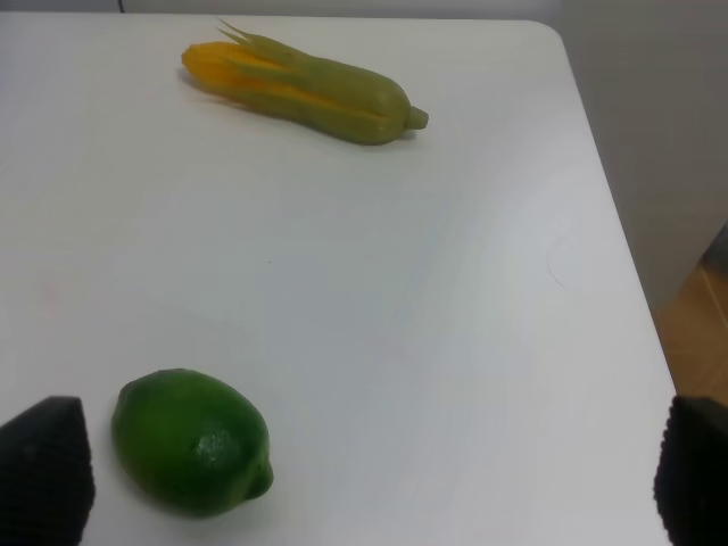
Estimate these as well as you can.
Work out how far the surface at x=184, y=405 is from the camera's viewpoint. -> 328 mm
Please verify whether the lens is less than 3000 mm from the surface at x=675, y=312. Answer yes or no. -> yes
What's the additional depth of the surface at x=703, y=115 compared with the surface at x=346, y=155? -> 300 mm
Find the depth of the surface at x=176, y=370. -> 359 mm
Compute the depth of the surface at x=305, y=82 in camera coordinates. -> 519 mm
